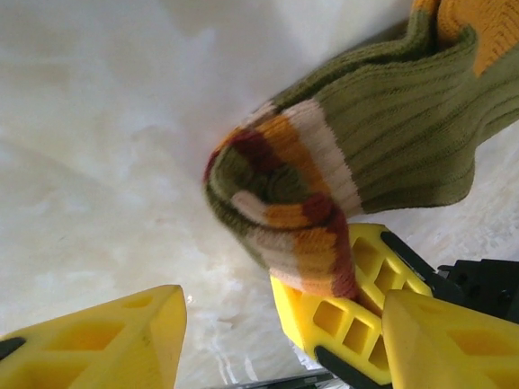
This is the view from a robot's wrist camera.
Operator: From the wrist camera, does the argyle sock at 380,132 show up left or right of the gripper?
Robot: Right.
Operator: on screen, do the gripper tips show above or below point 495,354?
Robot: Above.
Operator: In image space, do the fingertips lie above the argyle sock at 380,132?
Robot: No.
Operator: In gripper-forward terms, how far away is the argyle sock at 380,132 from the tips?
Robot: Roughly 0.045 meters.
